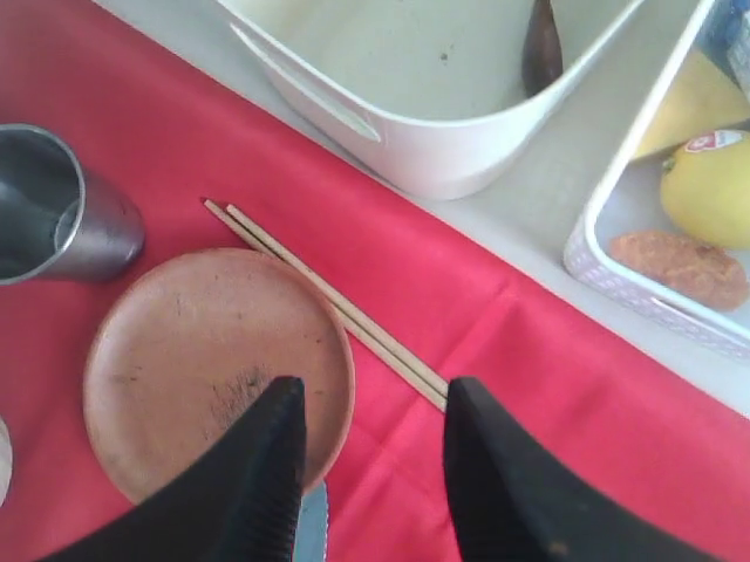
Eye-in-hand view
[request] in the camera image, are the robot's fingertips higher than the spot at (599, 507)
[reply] Yes.
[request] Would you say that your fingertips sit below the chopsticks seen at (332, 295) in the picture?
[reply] Yes.
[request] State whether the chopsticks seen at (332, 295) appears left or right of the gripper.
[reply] Left.
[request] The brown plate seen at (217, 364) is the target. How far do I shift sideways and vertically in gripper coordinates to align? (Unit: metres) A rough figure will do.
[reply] Left 0.09 metres / down 0.09 metres.
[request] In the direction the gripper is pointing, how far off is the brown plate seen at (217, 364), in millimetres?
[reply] Around 181 millimetres.
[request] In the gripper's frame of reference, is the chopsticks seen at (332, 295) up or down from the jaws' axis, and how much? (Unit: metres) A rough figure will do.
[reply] Down 0.06 metres.
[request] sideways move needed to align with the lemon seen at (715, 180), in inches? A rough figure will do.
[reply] Right 6 inches.
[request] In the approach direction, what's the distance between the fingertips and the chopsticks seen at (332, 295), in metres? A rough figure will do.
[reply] Around 0.19 metres.
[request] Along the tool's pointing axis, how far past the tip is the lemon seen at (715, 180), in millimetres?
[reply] Around 163 millimetres.
